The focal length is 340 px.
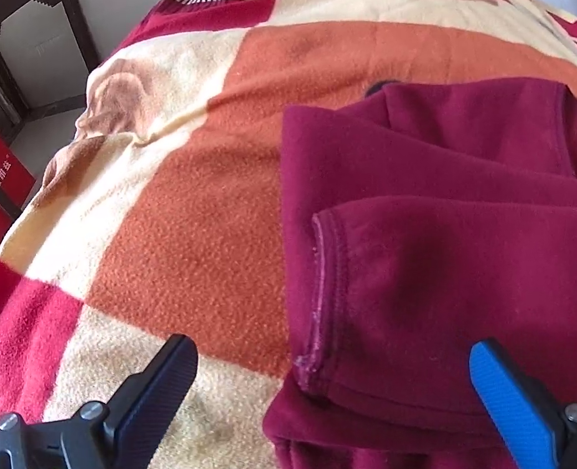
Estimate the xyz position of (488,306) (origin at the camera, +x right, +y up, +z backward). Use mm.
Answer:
(73, -27, -108)

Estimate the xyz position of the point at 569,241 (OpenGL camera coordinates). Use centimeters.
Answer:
(11.5, -0.2, -10.5)

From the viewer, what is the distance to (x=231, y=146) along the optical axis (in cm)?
18.5

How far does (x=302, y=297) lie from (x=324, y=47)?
17.3 centimetres

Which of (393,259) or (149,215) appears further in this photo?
(149,215)

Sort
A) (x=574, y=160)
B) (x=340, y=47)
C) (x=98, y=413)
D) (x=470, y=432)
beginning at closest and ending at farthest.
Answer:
(x=98, y=413) < (x=470, y=432) < (x=574, y=160) < (x=340, y=47)

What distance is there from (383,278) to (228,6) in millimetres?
294

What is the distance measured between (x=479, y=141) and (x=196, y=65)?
0.663 feet

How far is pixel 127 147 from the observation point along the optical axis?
217mm

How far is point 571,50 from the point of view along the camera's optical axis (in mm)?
188

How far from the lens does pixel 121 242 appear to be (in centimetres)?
16.1

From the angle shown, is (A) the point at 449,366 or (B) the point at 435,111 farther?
(B) the point at 435,111

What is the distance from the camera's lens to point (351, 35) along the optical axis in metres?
0.209

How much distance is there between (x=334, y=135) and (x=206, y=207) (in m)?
0.072

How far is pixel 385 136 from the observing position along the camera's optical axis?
0.467ft

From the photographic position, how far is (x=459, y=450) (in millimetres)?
99

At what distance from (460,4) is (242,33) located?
183 mm

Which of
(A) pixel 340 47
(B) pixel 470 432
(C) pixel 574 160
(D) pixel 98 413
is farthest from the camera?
(A) pixel 340 47

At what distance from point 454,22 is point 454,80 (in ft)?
0.262

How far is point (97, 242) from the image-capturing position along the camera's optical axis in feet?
0.539

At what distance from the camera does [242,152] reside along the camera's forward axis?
0.605 ft

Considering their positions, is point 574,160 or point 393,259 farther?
point 574,160

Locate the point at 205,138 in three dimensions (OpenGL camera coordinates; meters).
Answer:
(-0.051, 0.057, -0.194)
